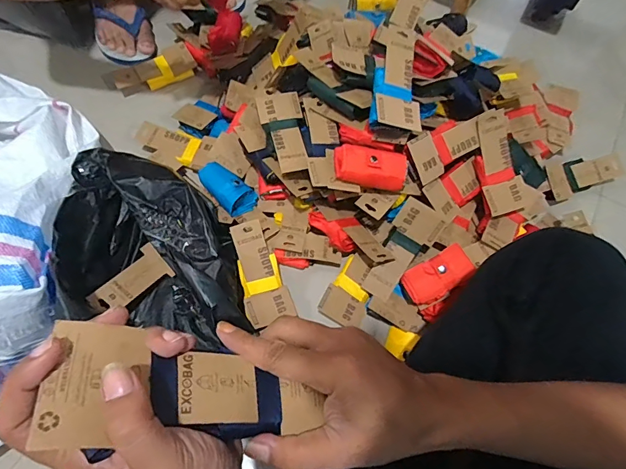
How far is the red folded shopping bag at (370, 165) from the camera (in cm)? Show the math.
Opposite edges: (333, 161), (407, 175)
Actual size ≈ 10.9 cm
Apparent size = √((407 − 333)² + (175 − 161)²) = 75 px
Focal length ≈ 410 px
Distance from the camera = focal length × actual size / apparent size = 410 × 10.9 / 75 = 59.6 cm
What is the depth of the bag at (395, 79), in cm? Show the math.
Opposite edges: (392, 25), (398, 127)
Actual size ≈ 14.9 cm
Apparent size = √((398 − 392)² + (127 − 25)²) = 102 px
Distance from the camera = focal length × actual size / apparent size = 410 × 14.9 / 102 = 59.9 cm
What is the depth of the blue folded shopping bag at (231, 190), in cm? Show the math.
Opposite edges: (205, 165), (251, 211)
Actual size ≈ 10.8 cm
Apparent size = √((251 − 205)² + (211 − 165)²) = 65 px
Distance from the camera = focal length × actual size / apparent size = 410 × 10.8 / 65 = 68.1 cm
